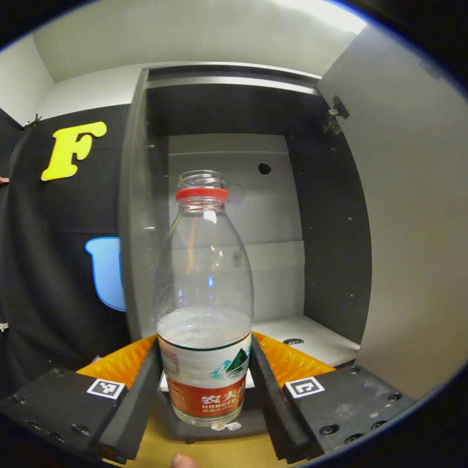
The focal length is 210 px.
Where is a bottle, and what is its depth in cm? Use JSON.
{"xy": [204, 305], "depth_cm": 9.7}
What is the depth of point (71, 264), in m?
0.64
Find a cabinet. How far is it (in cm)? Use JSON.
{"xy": [244, 214], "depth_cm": 53.5}
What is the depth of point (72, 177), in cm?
68.4
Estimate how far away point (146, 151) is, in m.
0.31
